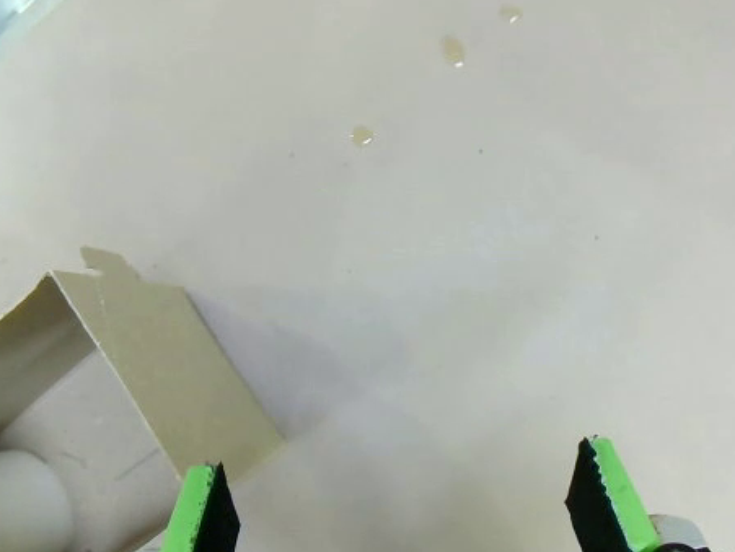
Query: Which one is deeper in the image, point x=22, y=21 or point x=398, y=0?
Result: Point x=22, y=21.
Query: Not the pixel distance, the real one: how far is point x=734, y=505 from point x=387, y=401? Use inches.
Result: About 6.3 inches.
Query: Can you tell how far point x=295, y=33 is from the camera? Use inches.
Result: About 10.3 inches.
